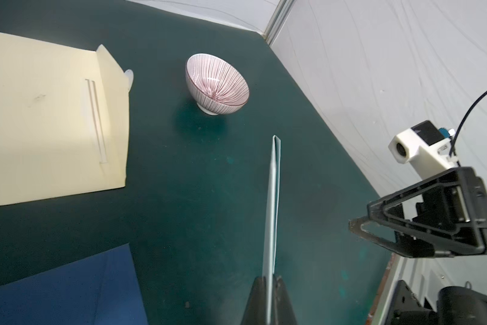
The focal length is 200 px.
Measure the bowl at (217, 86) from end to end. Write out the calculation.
Physical size ≈ 11.5 cm
Endpoints: (198, 53), (232, 112)
Size in the image = √((232 − 198)² + (112 − 53)²) = 68 px
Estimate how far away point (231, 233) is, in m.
0.29
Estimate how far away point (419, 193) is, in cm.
19.1
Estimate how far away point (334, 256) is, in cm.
37.1
